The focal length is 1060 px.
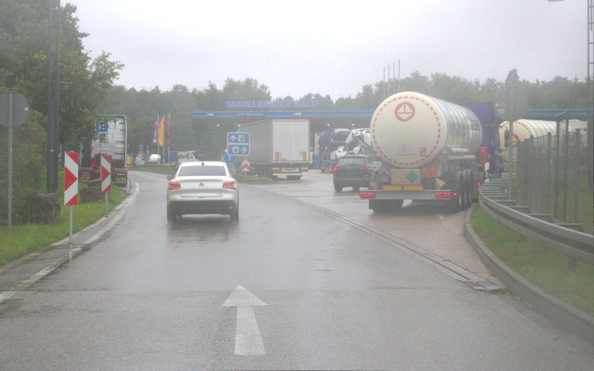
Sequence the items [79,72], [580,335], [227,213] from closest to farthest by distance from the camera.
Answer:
[580,335] < [227,213] < [79,72]

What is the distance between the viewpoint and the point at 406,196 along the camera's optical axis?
27959 mm

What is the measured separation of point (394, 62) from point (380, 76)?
513 millimetres

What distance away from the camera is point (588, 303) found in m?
10.5

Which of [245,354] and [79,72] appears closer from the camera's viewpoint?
[245,354]

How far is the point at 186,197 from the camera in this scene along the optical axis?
25043 millimetres

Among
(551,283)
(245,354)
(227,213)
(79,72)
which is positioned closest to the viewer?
(245,354)

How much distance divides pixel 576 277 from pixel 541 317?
1.84 metres

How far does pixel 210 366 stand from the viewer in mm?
7978

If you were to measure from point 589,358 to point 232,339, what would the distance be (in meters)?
2.97

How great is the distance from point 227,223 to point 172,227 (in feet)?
4.76

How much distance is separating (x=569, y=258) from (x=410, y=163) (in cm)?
1427

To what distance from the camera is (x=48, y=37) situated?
42.8 m

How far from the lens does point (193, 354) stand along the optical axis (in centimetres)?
856

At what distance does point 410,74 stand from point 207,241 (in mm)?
7303

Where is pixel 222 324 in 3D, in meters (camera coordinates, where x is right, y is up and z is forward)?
(-0.69, -1.36, 10.17)

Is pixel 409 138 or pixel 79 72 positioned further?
pixel 79 72

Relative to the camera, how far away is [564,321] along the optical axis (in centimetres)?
1016

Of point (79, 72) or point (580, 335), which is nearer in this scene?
point (580, 335)

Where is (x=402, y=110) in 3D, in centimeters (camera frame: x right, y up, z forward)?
(285, 187, 2816)

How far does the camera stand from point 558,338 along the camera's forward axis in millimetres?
9425

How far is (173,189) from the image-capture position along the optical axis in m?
25.0

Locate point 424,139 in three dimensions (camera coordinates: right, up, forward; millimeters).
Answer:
(3404, 1110, 27945)
